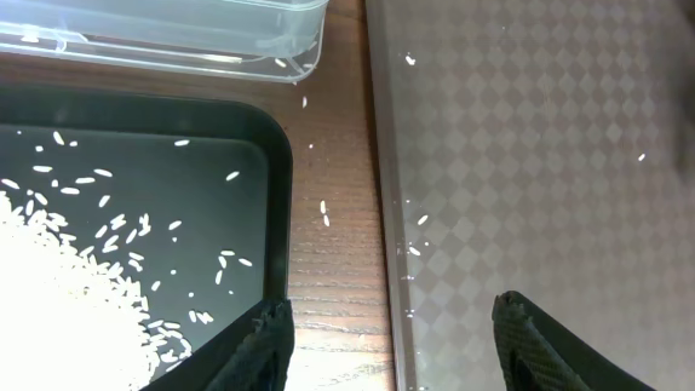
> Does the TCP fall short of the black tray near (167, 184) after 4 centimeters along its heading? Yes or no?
Yes
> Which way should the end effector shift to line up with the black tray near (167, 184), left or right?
Left
